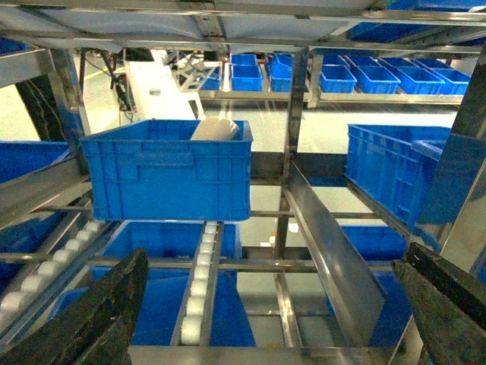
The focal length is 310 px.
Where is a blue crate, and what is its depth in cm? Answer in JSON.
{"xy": [153, 174], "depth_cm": 57.7}
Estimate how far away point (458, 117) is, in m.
0.220
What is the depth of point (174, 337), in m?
0.362
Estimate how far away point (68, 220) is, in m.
0.971
